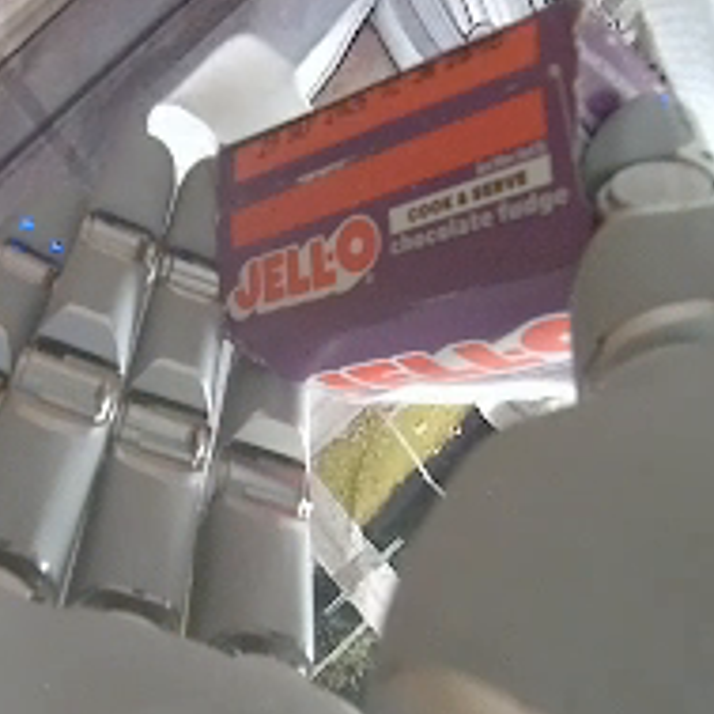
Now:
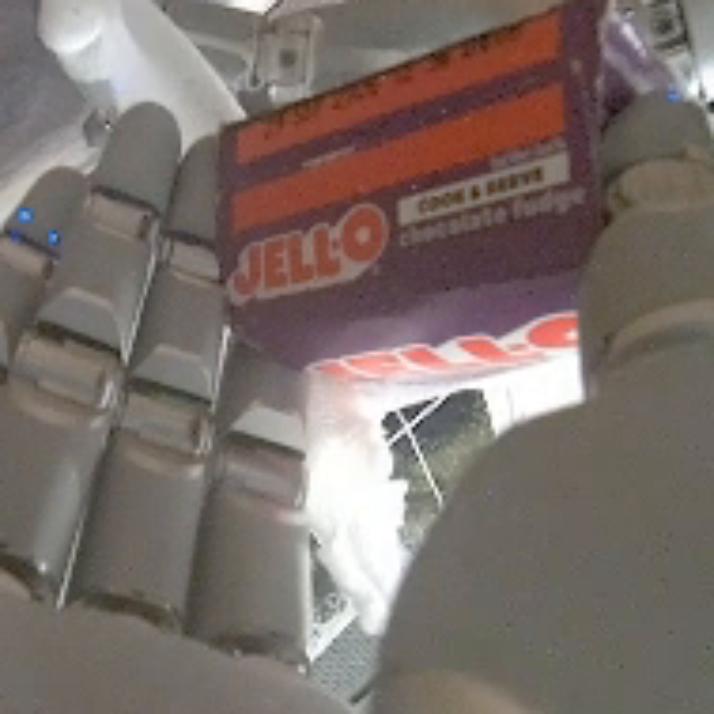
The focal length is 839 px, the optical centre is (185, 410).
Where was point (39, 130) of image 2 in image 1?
hidden
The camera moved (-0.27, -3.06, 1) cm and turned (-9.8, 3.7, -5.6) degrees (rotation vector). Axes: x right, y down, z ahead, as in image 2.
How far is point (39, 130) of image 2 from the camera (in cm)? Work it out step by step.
Same point in image 1: hidden, so can't triangulate
Depth: about 55.6 cm
